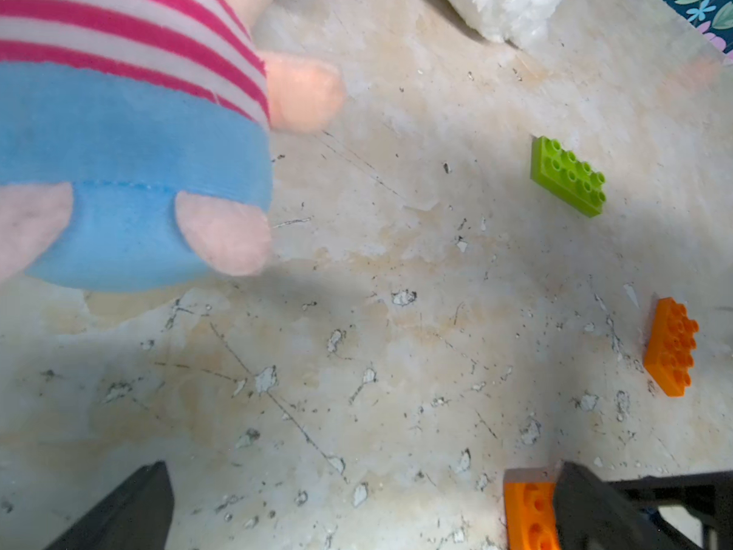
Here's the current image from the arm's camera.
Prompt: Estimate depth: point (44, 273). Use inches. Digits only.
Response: 3.8

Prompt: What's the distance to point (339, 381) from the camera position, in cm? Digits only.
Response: 17.9

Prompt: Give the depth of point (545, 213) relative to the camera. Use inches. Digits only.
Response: 11.0

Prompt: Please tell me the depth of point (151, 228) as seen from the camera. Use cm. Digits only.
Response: 10.3

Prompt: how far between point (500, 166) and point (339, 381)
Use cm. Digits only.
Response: 17.5

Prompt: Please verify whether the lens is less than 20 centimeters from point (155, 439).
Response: Yes

